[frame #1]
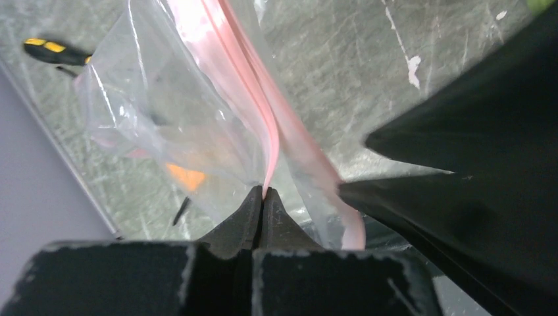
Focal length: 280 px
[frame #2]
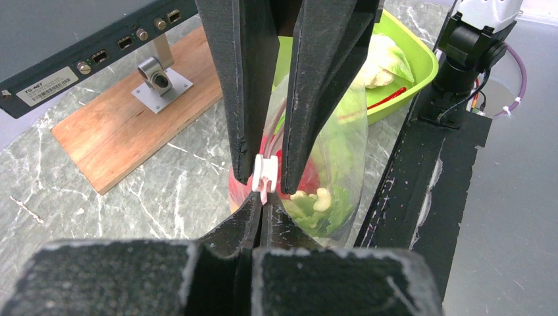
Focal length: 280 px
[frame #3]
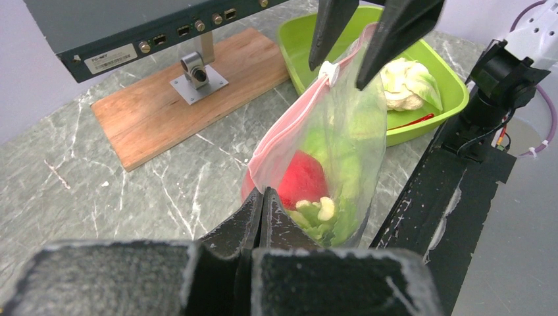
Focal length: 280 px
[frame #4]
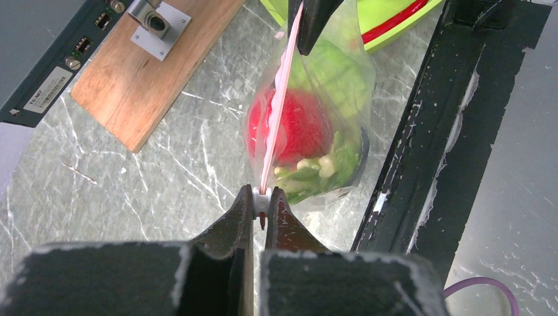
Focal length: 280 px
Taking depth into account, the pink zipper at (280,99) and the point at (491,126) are 380 millimetres apart.
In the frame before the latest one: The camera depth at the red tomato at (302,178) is 181 millimetres.
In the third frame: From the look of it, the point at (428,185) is 470 millimetres from the camera.
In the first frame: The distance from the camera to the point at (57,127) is 450 millimetres.
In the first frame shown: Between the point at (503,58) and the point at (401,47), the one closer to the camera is the point at (503,58).
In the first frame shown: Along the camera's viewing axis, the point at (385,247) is 361 millimetres out.
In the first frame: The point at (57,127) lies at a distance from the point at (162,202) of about 210 millimetres.
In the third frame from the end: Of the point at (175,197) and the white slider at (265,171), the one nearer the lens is the white slider at (265,171).
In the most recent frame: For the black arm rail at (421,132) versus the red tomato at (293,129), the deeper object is the black arm rail.
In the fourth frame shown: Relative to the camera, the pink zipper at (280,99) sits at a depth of 147 millimetres.
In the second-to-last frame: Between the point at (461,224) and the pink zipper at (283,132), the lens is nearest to the pink zipper at (283,132).
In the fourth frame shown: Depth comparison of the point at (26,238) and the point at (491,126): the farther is the point at (26,238).
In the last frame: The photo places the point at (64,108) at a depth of 603 millimetres.
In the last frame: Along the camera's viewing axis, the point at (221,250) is 72 millimetres out.
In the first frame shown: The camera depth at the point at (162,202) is 442 millimetres.
